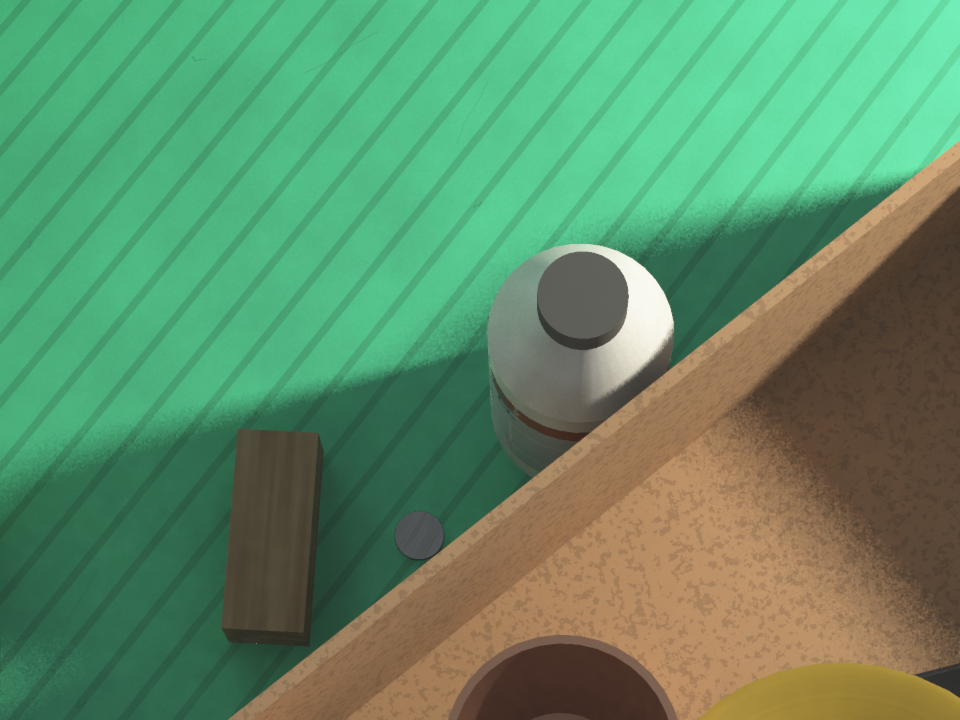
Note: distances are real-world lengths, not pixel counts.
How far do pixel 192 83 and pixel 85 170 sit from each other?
5.4 cm

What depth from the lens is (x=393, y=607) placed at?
0.918 meters

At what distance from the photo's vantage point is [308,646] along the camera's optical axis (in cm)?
103.6

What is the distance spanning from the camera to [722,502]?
1.046m

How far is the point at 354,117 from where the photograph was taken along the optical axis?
1094mm

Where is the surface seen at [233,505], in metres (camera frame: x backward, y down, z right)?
(-1.023, 0.053, -0.089)

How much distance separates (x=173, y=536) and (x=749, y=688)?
0.220 meters

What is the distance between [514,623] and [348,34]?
0.242 m

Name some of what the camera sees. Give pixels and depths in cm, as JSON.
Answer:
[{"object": "coin", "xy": [419, 535], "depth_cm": 104.5}]

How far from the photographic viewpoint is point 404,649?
0.993 m

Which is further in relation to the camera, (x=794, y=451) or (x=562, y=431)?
(x=794, y=451)

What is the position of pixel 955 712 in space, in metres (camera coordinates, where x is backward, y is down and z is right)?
(-0.997, 0.124, 0.167)

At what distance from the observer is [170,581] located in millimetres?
1044

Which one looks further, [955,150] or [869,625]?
[869,625]

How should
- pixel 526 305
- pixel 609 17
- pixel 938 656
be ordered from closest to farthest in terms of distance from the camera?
1. pixel 526 305
2. pixel 938 656
3. pixel 609 17

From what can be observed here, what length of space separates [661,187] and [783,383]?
9.0 cm

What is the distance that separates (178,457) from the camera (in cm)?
105.7

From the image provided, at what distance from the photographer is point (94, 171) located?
1089 millimetres
